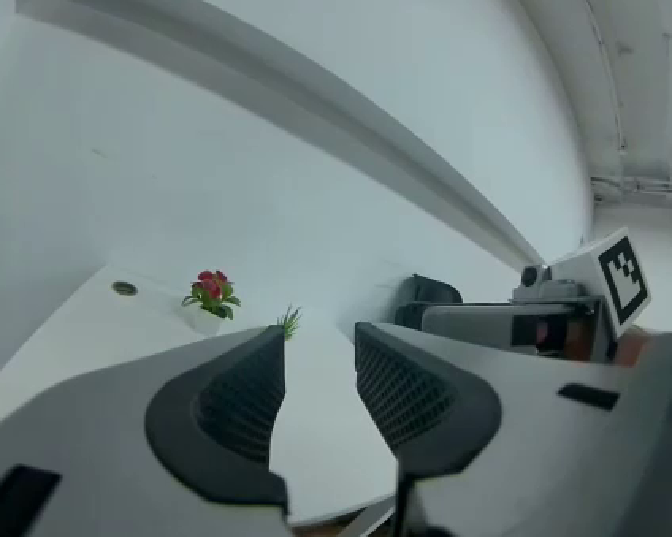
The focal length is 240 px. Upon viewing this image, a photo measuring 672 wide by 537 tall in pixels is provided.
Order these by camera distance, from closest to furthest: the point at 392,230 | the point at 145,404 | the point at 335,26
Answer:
the point at 145,404
the point at 335,26
the point at 392,230

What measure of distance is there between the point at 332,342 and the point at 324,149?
626 mm

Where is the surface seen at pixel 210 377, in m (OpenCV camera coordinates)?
(-0.039, 0.036, 0.070)

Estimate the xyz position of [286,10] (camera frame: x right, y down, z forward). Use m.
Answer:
(-0.118, -0.618, 0.361)

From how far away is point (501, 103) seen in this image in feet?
2.830

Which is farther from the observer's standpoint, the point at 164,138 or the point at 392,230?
the point at 392,230

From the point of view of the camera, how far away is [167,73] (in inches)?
16.05

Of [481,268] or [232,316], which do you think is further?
[481,268]

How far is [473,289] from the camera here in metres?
1.409

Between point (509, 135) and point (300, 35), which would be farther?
point (509, 135)

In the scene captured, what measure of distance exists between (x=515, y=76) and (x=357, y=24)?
113.6cm

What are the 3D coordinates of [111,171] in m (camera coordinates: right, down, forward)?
(-0.586, -0.219, 0.440)

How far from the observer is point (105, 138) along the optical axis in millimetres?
400

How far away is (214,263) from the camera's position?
65.8cm

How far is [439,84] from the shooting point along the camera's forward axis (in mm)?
648

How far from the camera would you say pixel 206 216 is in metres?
0.602

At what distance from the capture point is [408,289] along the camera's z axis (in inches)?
42.91

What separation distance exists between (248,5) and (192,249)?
2.164 feet

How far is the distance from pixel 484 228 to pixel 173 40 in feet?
5.396

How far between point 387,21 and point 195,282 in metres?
0.928

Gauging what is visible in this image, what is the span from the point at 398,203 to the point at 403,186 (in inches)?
2.86

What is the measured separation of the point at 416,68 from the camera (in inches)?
22.98

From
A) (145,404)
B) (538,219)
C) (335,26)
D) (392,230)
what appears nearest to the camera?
(145,404)
